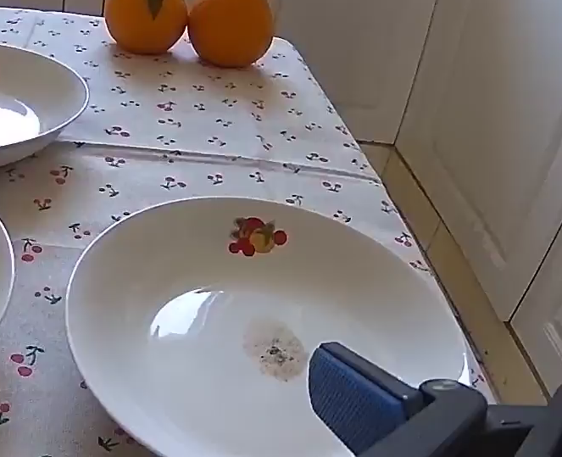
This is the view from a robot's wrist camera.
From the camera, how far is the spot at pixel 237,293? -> roughly 31.7 cm
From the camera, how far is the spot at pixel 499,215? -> roughly 116.3 cm
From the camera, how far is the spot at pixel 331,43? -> roughly 141.1 cm
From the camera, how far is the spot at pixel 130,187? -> roughly 38.3 cm
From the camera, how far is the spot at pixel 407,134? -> roughly 154.7 cm
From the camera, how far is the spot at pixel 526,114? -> roughly 108.8 cm
